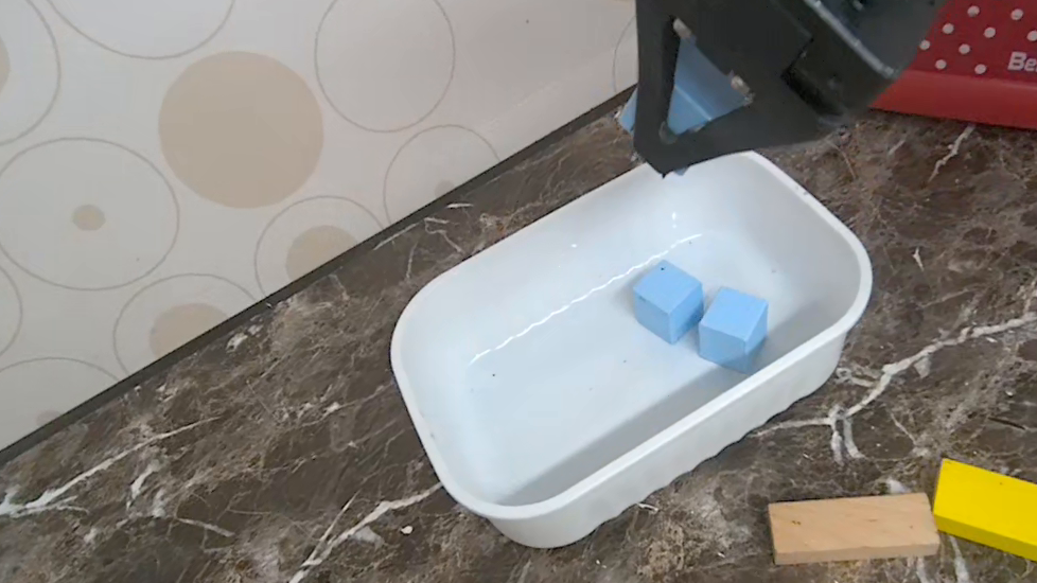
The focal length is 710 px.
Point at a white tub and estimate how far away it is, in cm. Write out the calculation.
Location: (563, 410)
Endpoints: (556, 211), (709, 456)
Apparent size = √((709 − 556)² + (456 − 211)²) = 289 px
Actual size ≈ 16.7 cm
Depth = focal length × actual size / apparent size = 710 × 16.7 / 289 = 41.0 cm
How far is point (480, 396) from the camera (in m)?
0.439
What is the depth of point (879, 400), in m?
0.392
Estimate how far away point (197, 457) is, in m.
0.456
